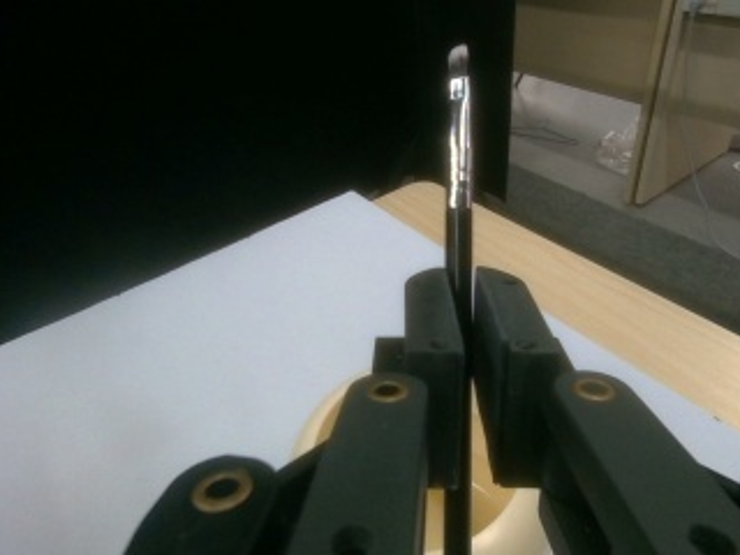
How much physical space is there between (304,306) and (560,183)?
164.3cm

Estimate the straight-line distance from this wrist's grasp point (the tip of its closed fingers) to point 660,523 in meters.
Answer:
0.068

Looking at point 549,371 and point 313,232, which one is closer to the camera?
point 549,371

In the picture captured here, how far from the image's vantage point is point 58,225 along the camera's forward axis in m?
0.614

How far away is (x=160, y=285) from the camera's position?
1.513 feet

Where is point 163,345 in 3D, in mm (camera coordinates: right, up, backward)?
(-157, -52, -398)

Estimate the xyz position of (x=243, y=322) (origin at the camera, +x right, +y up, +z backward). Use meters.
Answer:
(-0.099, -0.036, -0.407)

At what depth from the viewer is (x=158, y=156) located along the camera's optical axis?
2.231 ft

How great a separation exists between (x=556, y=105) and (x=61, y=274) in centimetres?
231.0

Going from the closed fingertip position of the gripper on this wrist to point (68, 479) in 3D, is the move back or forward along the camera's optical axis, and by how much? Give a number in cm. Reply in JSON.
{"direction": "forward", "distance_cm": 20.4}

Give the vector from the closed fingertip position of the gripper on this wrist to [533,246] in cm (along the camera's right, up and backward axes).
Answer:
(13.8, 3.8, -35.7)

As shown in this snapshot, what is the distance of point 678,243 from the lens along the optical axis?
1.463 metres

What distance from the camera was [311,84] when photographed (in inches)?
33.31

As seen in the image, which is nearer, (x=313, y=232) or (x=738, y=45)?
(x=313, y=232)

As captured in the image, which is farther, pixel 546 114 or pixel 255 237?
pixel 546 114

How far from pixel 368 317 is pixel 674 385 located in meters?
0.222

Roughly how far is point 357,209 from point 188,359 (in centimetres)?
22.7

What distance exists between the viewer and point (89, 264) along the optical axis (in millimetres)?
653

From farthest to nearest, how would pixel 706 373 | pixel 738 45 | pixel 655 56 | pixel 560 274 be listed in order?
pixel 655 56 → pixel 738 45 → pixel 560 274 → pixel 706 373

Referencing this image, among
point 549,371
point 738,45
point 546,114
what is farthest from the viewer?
point 546,114

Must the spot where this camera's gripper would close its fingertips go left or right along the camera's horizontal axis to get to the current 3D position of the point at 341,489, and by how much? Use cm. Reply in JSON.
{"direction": "left", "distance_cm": 2.1}

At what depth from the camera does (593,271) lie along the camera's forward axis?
43.0cm

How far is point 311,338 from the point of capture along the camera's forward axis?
38.3 centimetres

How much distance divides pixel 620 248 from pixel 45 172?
1.460 metres

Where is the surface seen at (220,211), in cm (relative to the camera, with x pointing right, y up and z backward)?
(-22.4, 10.0, -78.1)

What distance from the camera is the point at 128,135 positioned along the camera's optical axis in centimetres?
64.2

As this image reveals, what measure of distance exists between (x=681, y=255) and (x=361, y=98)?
109.3 cm
